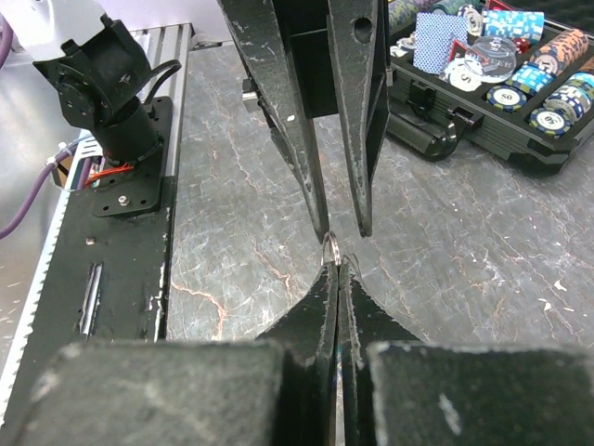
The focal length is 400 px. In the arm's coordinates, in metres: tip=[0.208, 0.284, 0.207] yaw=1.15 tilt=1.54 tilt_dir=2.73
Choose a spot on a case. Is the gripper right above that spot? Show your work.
Case: at (442, 113)
Spot straight below the gripper: (349, 402)
Offset right in the image ≈ 0.106 m
Offset up in the image ≈ 0.296 m
Image right, in the arm's axes = (cos(yaw), sin(yaw)) = (cos(1.15), sin(1.15)) = (0.408, 0.913)
Image up, in the arm's axes = (-sin(yaw), cos(yaw)) = (-0.913, 0.408)
Move = offset right × image right + offset up × image up = 0.106 × (0.408, 0.913) + 0.296 × (-0.913, 0.408) = (-0.227, 0.218) m
New position = tip + move = (0.208, 0.284) + (-0.227, 0.218) = (-0.019, 0.502) m
Length of the move = √((-0.227)² + 0.218²) = 0.315 m
Lined up (within 0.02 m)? 0.315 ≥ 0.02, so no
